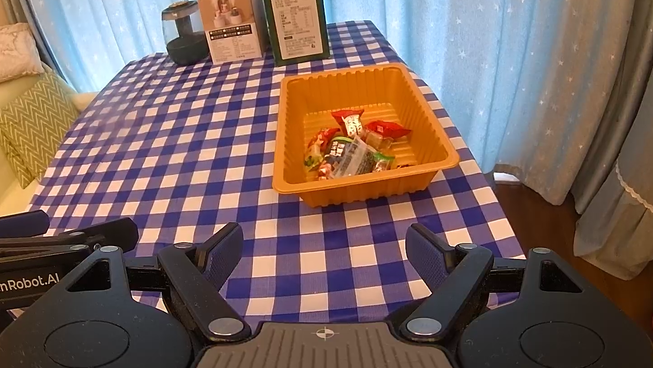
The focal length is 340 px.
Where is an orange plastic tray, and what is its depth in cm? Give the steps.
Location: (434, 125)
Opposite edges: (274, 145), (440, 123)
Apparent span = sqrt((440 - 274)^2 + (145 - 123)^2) = 167 px
Real span ≈ 21.8 cm
Depth = focal length * real span / apparent span = 340 * 21.8 / 167 = 44.4 cm
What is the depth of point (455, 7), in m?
0.912
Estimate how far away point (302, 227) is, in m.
0.404
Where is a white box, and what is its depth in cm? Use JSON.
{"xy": [233, 25], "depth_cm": 77.0}
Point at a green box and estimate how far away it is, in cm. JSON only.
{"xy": [296, 14], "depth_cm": 69.0}
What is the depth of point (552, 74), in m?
1.009
